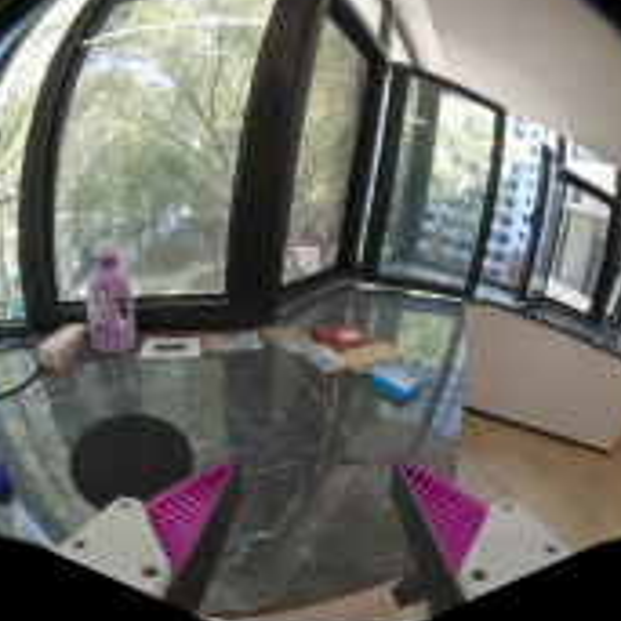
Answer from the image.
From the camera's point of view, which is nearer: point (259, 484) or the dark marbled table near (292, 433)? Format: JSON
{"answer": "point (259, 484)"}
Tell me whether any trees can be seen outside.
Yes, there are trees.
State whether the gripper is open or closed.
The gripper is open.
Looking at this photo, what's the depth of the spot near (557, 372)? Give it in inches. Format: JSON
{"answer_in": 67.6}
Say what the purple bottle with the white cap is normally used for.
Holding and pouring liquid.
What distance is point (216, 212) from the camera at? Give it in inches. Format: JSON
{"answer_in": 31.6}
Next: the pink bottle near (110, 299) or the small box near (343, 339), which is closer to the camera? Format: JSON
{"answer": "pink bottle"}
